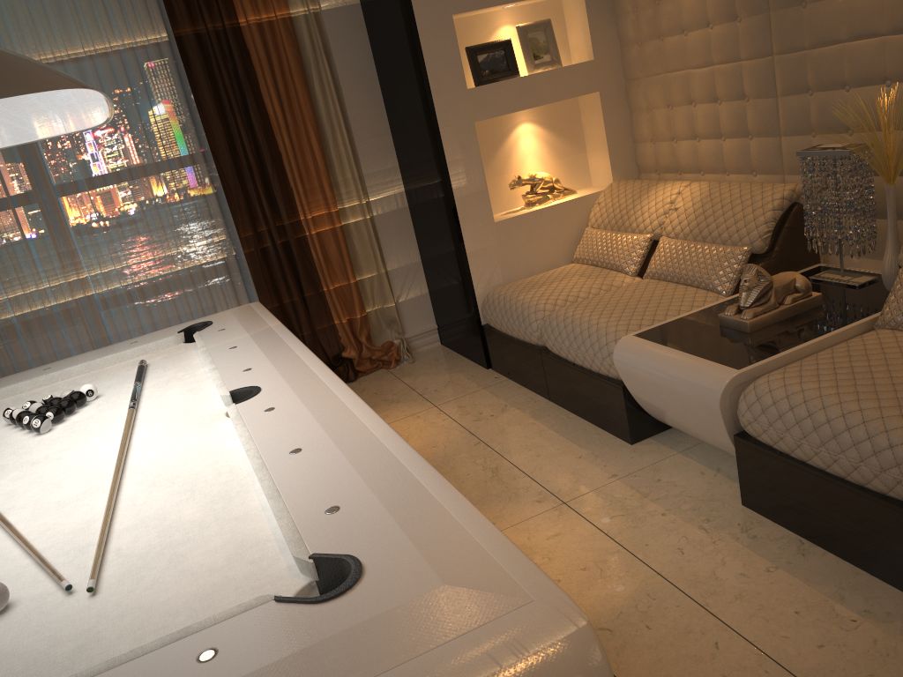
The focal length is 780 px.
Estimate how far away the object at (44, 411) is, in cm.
252.1
